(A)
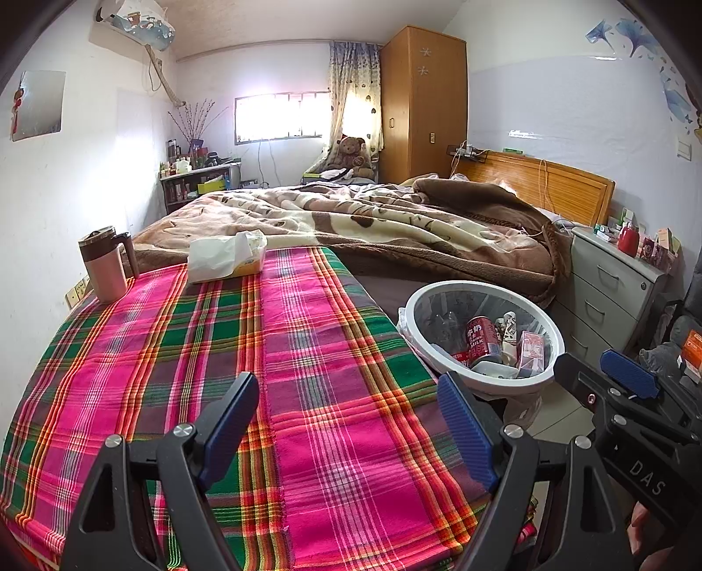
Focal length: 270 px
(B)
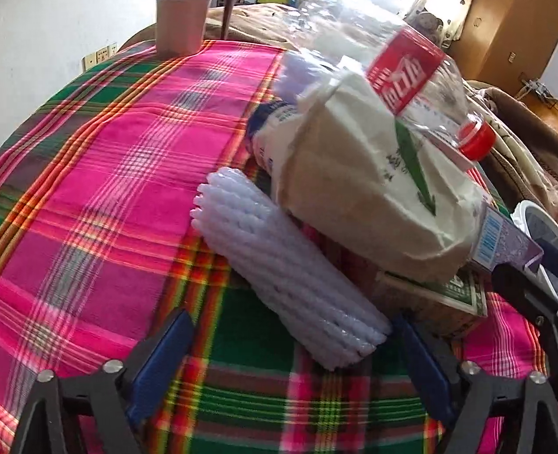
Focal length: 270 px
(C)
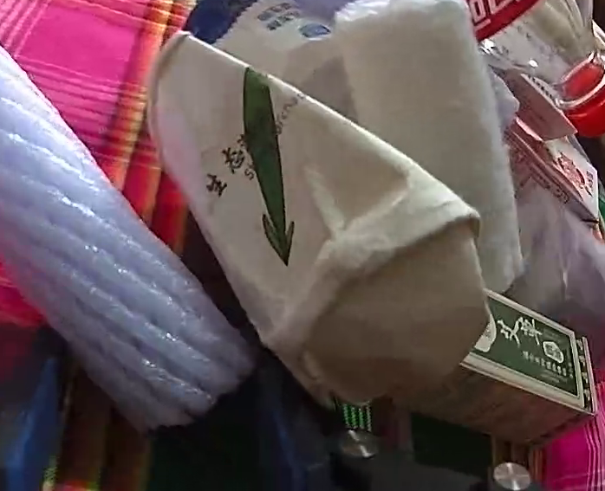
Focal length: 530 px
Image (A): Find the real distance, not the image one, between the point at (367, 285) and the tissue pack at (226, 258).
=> I'd say 331 mm.
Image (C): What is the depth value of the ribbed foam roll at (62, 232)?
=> The ribbed foam roll at (62, 232) sits about 97 mm away.
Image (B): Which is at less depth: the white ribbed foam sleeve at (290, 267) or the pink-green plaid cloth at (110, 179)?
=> The white ribbed foam sleeve.
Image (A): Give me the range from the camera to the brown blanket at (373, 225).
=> 806 mm from the camera.
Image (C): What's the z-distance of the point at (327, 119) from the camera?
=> 101 mm.
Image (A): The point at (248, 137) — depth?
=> Depth: 2206 mm.
